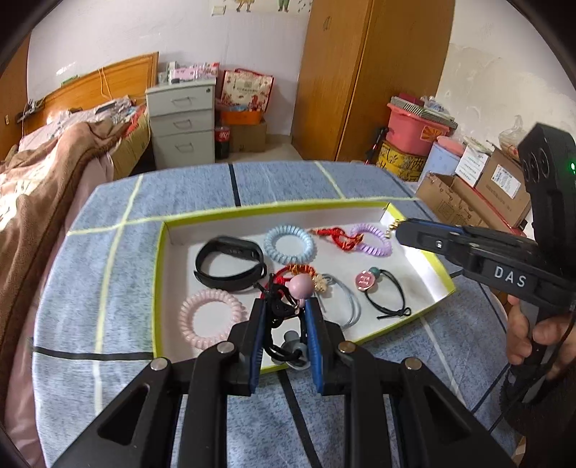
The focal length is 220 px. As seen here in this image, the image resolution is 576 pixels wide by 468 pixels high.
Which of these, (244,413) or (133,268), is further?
(133,268)

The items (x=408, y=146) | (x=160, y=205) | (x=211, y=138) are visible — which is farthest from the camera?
(x=211, y=138)

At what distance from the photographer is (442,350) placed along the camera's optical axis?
0.551ft

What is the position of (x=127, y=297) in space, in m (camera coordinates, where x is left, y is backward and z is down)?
(0.148, -0.165, 0.047)

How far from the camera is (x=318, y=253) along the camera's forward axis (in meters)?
0.235

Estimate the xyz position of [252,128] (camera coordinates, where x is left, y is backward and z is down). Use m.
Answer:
(0.228, -1.380, -0.837)

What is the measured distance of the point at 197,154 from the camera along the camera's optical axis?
118.9cm

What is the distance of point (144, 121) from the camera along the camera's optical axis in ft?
2.942

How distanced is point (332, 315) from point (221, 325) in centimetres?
9.4

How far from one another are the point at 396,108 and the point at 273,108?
1.039 m

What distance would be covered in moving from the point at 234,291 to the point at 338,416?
0.136 metres

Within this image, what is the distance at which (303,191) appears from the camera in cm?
31.4

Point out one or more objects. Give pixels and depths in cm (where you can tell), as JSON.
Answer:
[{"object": "round pink charm", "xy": [365, 280], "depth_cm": 20.6}, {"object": "pink ball", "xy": [301, 286], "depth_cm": 12.2}, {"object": "desk", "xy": [72, 288]}, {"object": "green-rimmed tray", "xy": [158, 259], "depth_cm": 16.7}]

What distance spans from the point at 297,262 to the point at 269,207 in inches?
2.54

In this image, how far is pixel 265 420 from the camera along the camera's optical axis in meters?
0.122

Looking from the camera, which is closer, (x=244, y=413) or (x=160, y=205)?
(x=244, y=413)

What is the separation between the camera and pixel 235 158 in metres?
1.437

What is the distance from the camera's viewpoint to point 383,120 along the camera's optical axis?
91.7 centimetres
